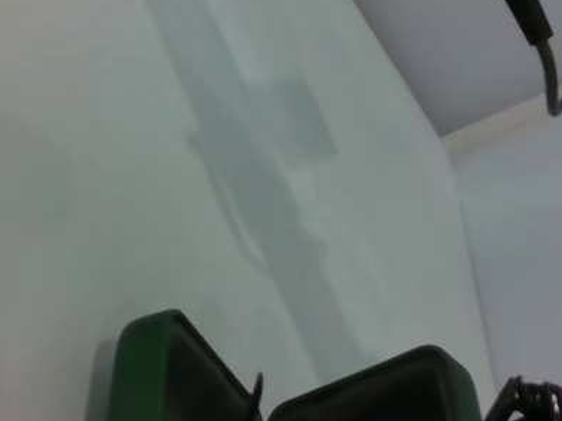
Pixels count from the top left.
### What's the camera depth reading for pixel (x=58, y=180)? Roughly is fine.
About 10 inches

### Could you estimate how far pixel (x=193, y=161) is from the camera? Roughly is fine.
About 13 inches

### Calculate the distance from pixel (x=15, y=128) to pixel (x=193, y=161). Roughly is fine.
About 4 inches

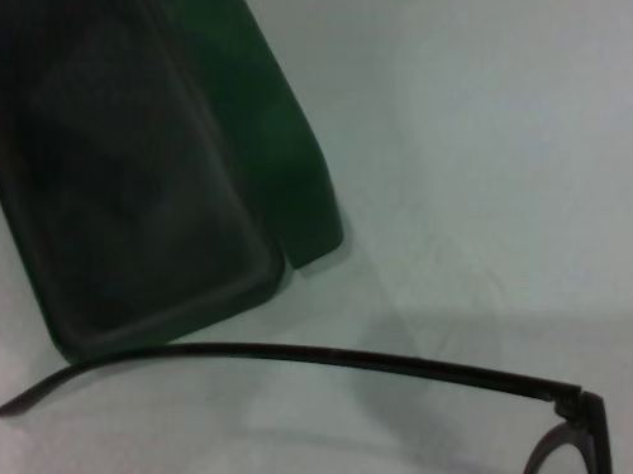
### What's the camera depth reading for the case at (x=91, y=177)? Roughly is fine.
About 9 inches

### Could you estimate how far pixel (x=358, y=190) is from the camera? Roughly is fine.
About 9 inches

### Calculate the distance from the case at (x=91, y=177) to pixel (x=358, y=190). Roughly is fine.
About 3 inches

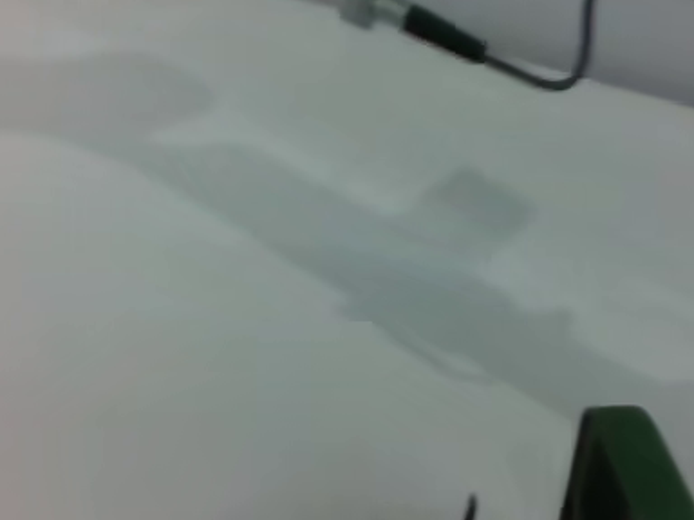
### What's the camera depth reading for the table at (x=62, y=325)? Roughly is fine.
About 14 inches

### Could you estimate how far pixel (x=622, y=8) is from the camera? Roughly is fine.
About 28 inches

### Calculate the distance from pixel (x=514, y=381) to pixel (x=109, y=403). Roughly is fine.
About 6 inches

